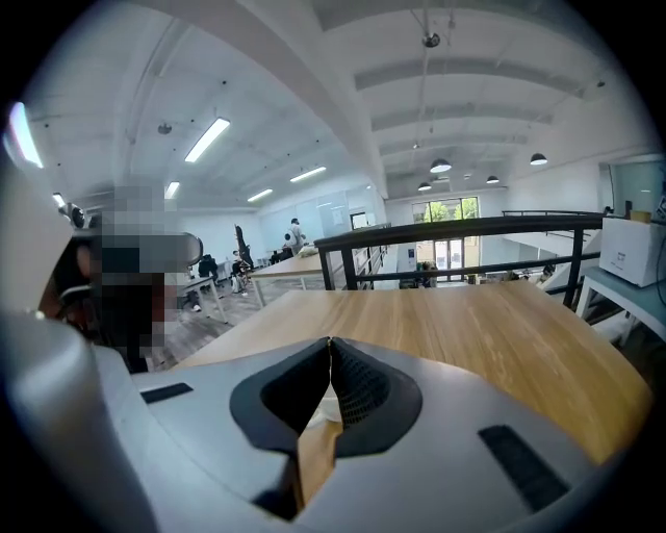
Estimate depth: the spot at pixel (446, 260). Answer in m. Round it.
6.0
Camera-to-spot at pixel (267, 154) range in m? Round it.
3.9
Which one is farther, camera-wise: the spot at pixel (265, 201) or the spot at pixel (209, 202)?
spot at pixel (265, 201)
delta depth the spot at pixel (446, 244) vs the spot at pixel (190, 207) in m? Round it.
1.9
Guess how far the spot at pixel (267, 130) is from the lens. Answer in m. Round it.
2.9
